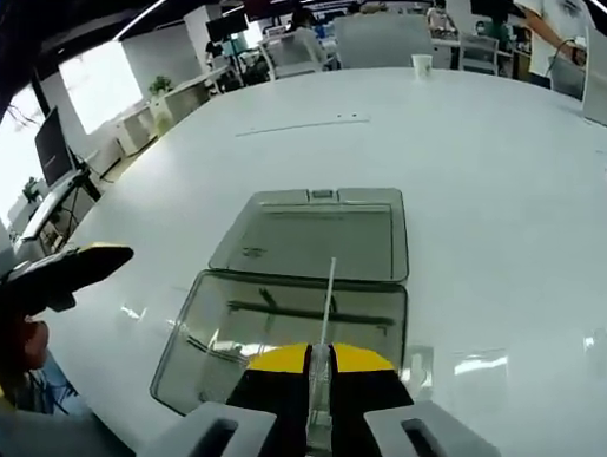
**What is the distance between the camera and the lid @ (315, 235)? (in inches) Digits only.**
8.8

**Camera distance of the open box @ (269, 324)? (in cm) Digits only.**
19.9

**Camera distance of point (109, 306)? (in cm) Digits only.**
25.4

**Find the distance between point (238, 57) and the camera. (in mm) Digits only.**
3260

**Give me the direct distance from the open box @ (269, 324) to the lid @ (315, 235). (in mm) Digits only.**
89

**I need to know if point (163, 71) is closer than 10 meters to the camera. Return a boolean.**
True

